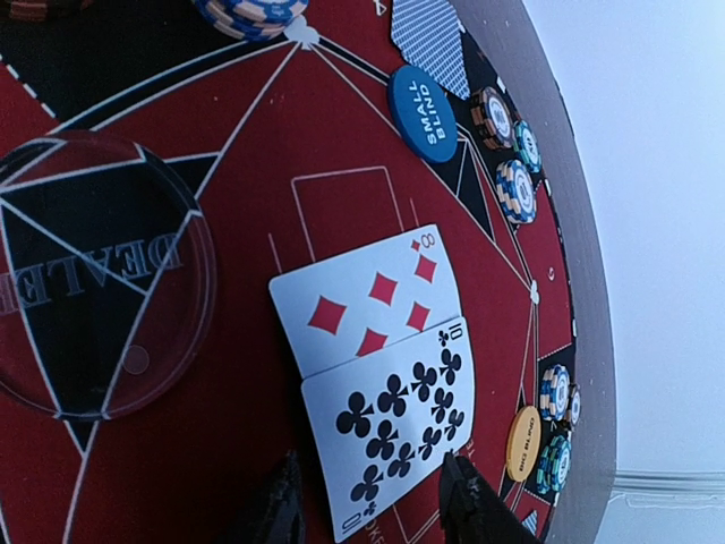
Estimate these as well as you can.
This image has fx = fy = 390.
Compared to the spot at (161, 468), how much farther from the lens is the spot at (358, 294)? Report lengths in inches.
Roughly 2.0 inches
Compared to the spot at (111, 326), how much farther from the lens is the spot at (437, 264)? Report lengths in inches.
Roughly 3.5 inches
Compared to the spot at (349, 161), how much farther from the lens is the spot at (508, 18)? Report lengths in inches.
Roughly 7.6 inches
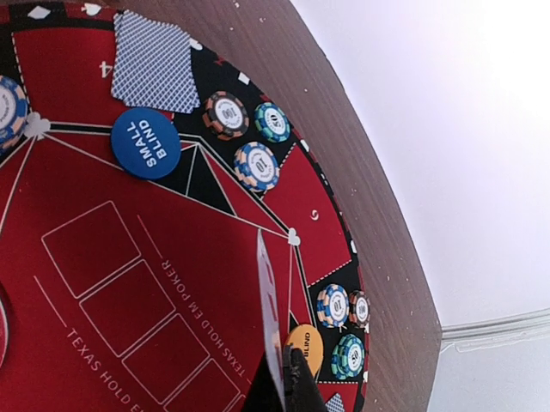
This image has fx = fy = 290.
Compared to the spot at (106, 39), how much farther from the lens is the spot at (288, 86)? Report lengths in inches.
Roughly 6.4 inches
